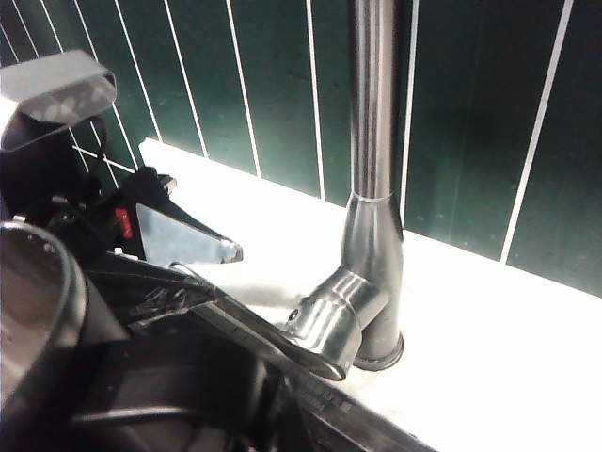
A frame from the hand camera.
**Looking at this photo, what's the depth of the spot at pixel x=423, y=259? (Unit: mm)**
About 330 mm.

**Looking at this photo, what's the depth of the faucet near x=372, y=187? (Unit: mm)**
About 229 mm.

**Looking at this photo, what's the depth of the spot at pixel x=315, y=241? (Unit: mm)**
About 391 mm.

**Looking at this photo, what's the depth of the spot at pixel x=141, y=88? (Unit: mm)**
About 453 mm.

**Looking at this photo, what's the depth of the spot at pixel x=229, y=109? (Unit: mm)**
About 386 mm.

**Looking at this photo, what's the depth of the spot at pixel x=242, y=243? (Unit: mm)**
About 429 mm.

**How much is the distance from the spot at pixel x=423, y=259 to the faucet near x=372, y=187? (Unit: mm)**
Around 124 mm, point to point.

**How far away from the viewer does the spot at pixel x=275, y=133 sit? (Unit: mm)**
The spot at pixel x=275, y=133 sits about 366 mm away.

